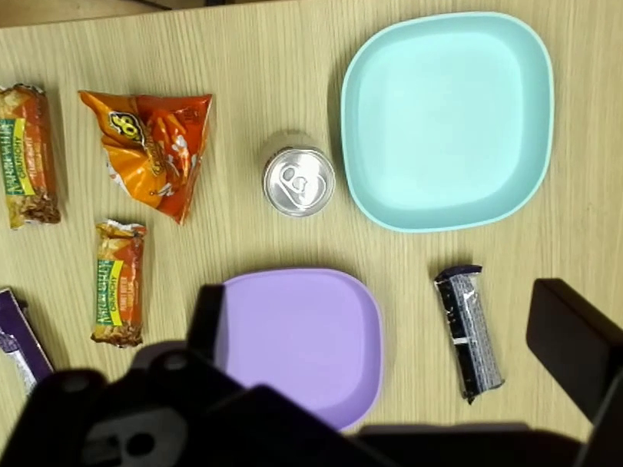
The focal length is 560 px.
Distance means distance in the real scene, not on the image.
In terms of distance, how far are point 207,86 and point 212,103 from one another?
15mm

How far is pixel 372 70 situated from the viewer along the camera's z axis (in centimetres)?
51.2

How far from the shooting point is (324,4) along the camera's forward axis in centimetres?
49.3

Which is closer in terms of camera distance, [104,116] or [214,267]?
[104,116]

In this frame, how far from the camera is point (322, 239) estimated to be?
55.2 cm

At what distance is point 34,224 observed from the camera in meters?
0.512

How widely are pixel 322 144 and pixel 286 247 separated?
105mm

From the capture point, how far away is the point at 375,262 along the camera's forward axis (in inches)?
22.25

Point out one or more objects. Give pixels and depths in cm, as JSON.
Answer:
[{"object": "black-and-silver wrapped bar", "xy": [468, 335], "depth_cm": 58.1}, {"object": "turquoise plate", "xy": [449, 121], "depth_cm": 53.2}, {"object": "orange snack bag", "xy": [157, 149], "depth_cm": 45.3}, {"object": "silver can", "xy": [299, 180], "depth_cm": 42.3}, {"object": "purple-wrapped bar", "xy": [9, 330], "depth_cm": 51.0}, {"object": "purple plate", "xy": [303, 340], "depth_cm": 57.5}]

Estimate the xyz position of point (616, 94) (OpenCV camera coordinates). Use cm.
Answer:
(27.9, -12.7, 54.3)

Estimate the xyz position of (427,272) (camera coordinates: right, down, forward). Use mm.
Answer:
(115, 39, 574)

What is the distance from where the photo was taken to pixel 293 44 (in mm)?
501

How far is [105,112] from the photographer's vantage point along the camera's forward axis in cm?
43.2

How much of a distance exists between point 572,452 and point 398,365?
1.697 feet

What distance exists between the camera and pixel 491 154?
54.4 cm

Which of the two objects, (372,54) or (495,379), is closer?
(372,54)

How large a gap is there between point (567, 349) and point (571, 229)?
473 mm

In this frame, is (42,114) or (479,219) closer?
(42,114)
